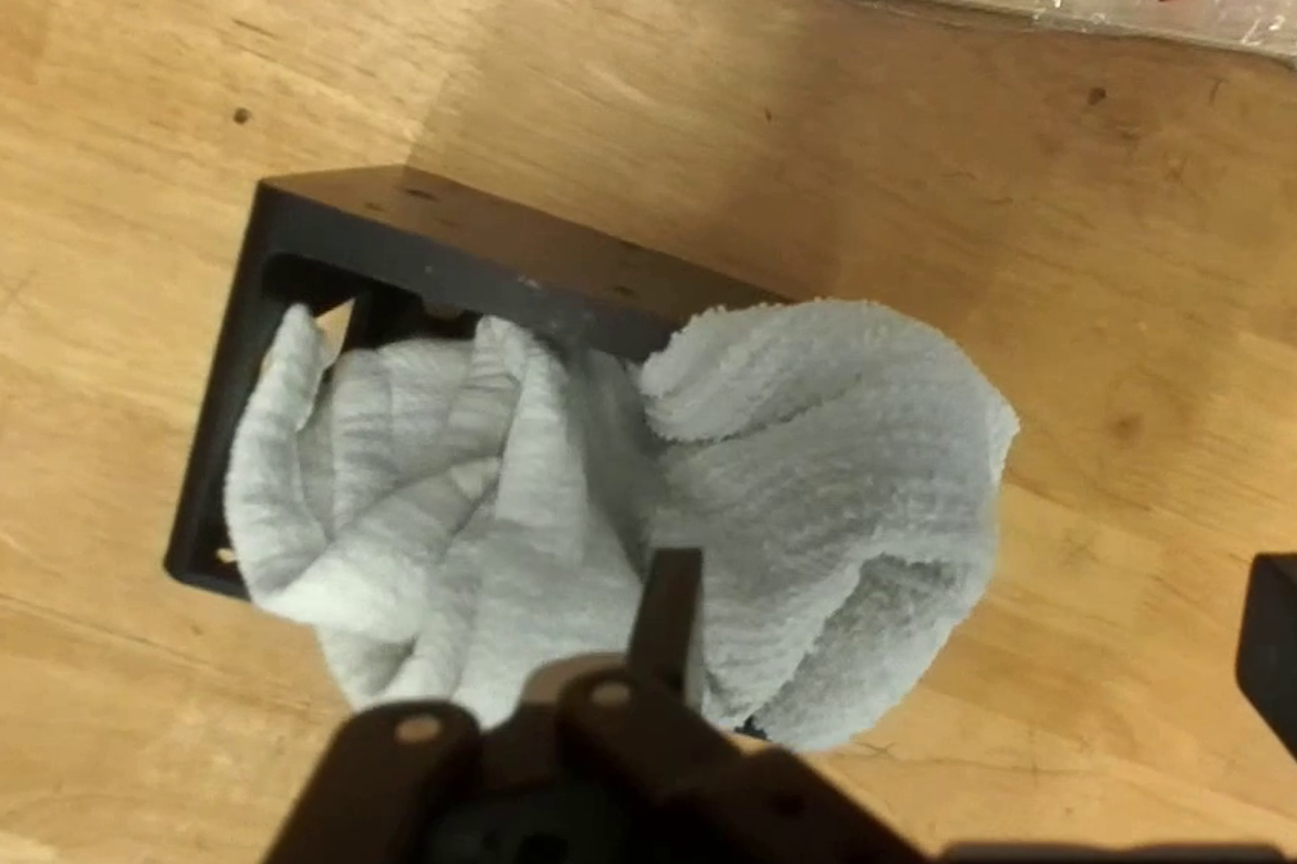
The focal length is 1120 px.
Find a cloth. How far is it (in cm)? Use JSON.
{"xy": [765, 506], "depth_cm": 20.6}
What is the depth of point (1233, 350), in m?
0.37
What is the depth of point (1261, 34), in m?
0.33
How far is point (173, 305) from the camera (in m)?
0.33
